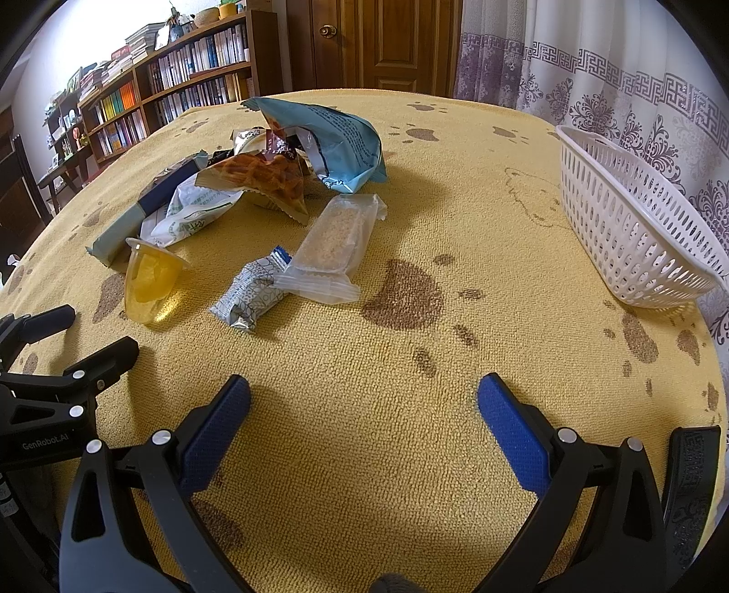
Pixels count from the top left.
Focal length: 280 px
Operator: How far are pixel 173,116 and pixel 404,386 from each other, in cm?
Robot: 177.3
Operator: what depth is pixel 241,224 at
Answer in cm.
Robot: 18.2
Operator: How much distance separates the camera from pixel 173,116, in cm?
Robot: 104.9
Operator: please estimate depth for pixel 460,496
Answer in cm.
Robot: 8.3
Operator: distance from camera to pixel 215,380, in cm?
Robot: 11.3
